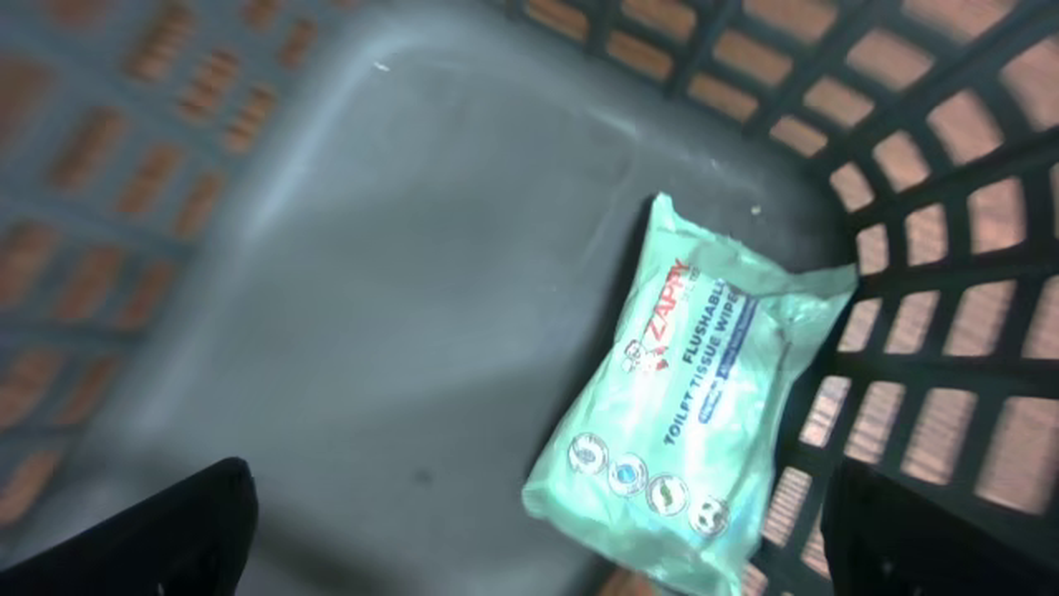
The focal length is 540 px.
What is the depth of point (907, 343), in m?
0.170
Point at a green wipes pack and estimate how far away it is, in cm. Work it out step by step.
Location: (649, 482)
Edges: (622, 564), (742, 247)
Size in the image = sqrt((742 - 622)^2 + (564 - 247)^2) = 339 px
Actual size ≈ 12.7 cm
Depth = focal length * actual size / size in the image = 540 * 12.7 / 339 = 20.2 cm
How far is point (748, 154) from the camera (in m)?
0.221
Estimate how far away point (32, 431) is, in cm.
17.2
